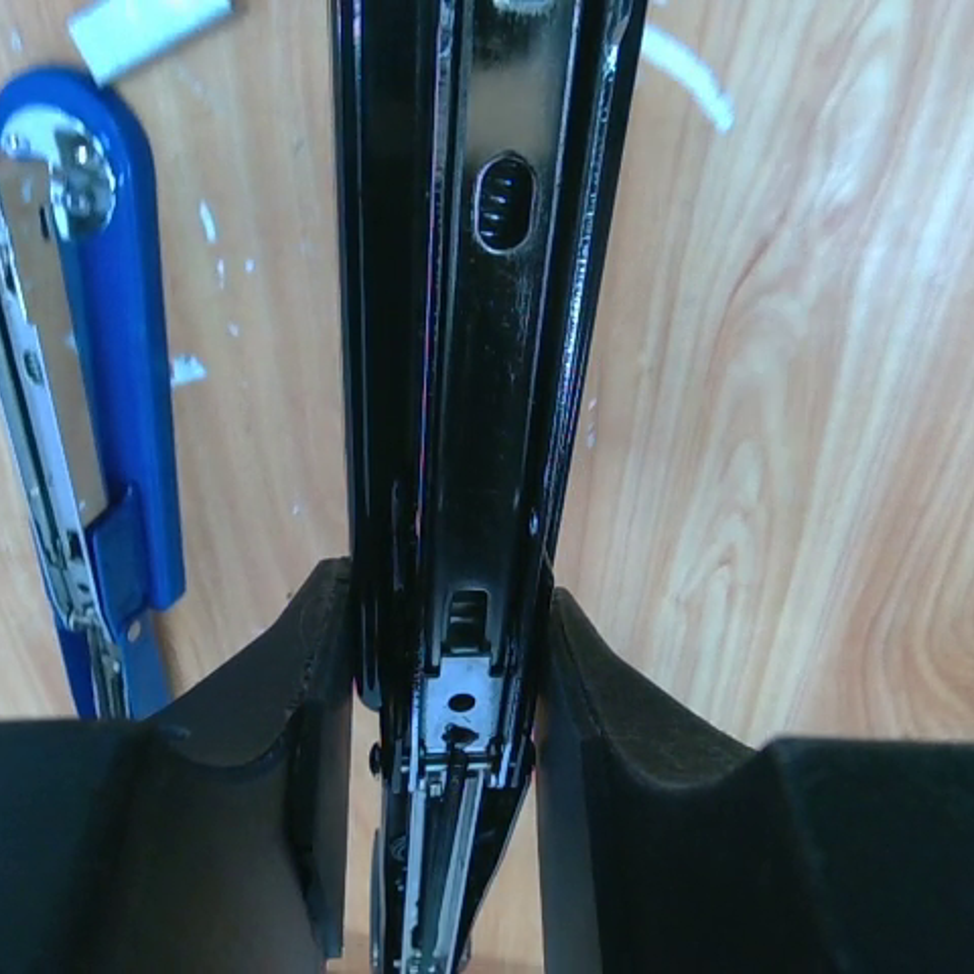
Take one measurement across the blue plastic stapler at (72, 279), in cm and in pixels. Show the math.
Real span ≈ 14.8 cm
Edge pixels: (17, 78), (162, 609)
Apparent span = √((162 - 17)² + (609 - 78)²) = 550 px
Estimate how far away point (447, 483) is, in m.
0.099
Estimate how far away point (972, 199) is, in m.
0.148
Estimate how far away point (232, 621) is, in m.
0.260
